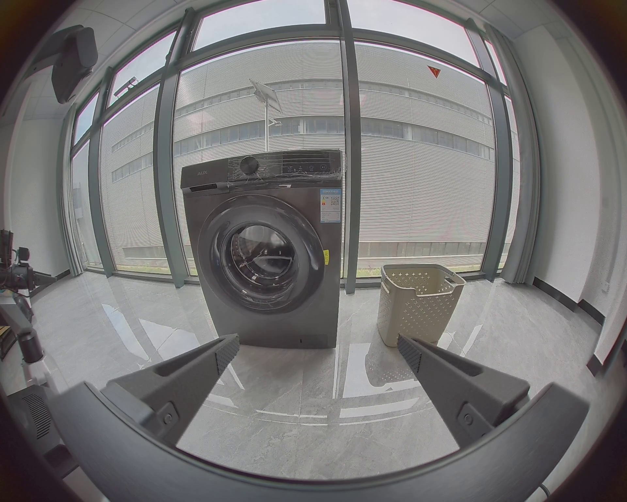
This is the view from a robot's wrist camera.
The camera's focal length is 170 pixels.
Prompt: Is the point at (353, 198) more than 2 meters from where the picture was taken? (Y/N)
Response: N

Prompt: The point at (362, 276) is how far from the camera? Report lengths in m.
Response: ~1.279 meters

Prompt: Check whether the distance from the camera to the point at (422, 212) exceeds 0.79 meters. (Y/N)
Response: Y

